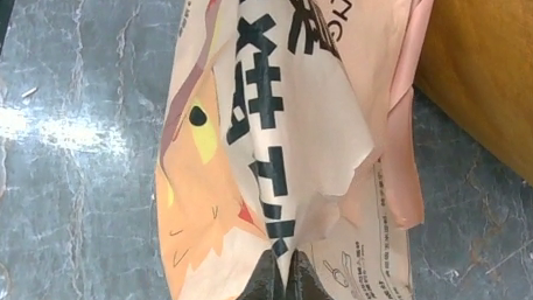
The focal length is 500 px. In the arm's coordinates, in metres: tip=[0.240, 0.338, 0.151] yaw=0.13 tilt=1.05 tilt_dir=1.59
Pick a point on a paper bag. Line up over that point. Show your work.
Paper bag: pixel (288, 174)
Where the gripper would land: (239, 274)
Gap right in the picture ≈ -0.006 m, after correcting for the viewing angle (in raw pixels, the point is right of the landing spot)
Gap up in the picture ≈ 0.019 m
Picture right, in the arm's axes = (cos(yaw), sin(yaw)) = (cos(0.13), sin(0.13)) = (0.992, 0.130)
Picture up, in the arm's axes = (-sin(yaw), cos(yaw)) = (-0.130, 0.992)
Move = gap right × picture right + gap up × picture up = -0.006 × (0.992, 0.130) + 0.019 × (-0.130, 0.992) = (-0.008, 0.018) m
Target = tip + move = (0.240, 0.338) + (-0.008, 0.018) = (0.232, 0.356) m
Length of the move = √((-0.008)² + 0.018²) = 0.01970 m
Lined up to begin with (within 0.02 m)? 0.01970 < 0.02, so yes
